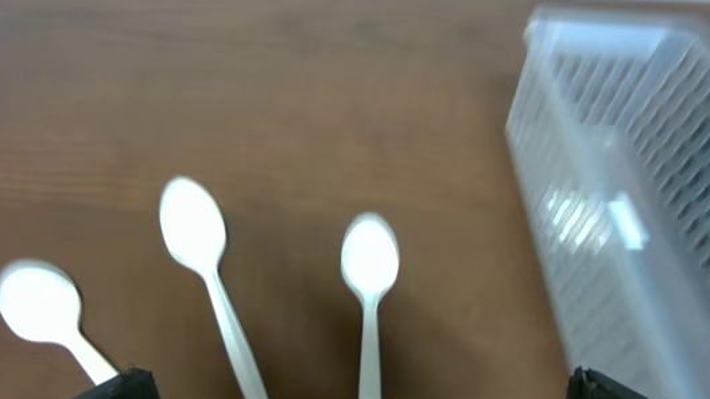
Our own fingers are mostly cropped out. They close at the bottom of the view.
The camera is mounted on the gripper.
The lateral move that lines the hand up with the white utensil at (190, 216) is 11.1 cm left.
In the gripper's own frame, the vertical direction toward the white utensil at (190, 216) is down.
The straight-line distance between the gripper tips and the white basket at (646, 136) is 36.5 cm.
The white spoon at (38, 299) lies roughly 24.6 cm from the fingertips.
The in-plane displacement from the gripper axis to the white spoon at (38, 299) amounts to 18.7 cm left and 7.2 cm down.
